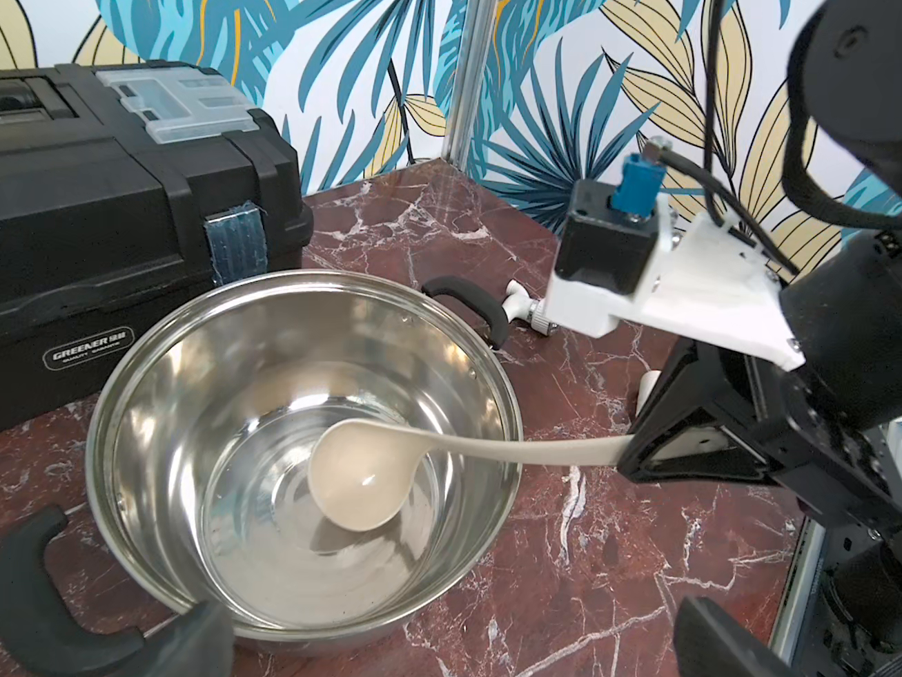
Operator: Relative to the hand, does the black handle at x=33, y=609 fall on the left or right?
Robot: left
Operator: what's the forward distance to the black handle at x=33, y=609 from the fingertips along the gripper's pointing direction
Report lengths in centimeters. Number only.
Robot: 7
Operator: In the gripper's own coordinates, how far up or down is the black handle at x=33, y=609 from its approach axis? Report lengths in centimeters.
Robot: 9 down
